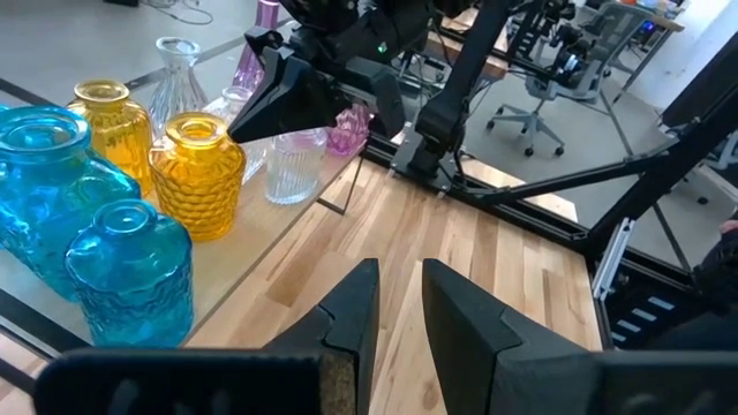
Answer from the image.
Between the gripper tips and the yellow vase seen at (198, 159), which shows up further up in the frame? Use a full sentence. The yellow vase seen at (198, 159) is further up in the frame.
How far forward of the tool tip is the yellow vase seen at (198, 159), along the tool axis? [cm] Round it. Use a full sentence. Ignoring sideways offset, the yellow vase seen at (198, 159) is ahead of the fingertips along the tool axis by 18 cm.
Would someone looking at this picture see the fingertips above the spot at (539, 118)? No.
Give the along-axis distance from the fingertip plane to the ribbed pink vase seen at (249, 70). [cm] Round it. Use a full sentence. The approach-axis offset between the TCP and the ribbed pink vase seen at (249, 70) is 39 cm.
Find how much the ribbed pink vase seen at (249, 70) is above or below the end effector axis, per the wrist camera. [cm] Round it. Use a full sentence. From the hand camera's perspective, the ribbed pink vase seen at (249, 70) is offset from the gripper centerline by 6 cm up.
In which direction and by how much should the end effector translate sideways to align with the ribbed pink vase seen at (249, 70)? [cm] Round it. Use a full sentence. The left/right gap between the gripper fingers and the ribbed pink vase seen at (249, 70) measures 16 cm to the left.
